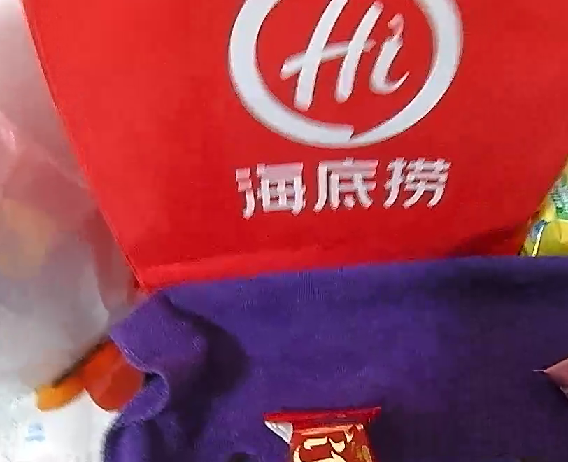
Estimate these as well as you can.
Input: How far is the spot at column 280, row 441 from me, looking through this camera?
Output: 7.6 inches
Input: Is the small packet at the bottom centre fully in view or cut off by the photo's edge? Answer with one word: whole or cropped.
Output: cropped
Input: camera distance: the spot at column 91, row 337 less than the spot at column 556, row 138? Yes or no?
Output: no
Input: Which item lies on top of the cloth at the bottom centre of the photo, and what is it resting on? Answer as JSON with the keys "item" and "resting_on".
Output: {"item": "small red wrapped packet", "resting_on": "purple cloth"}
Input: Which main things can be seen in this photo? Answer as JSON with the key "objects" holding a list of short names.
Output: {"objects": ["red bag with white logo", "purple cloth", "small red packet", "translucent plastic bag", "yellow-green packaging"]}
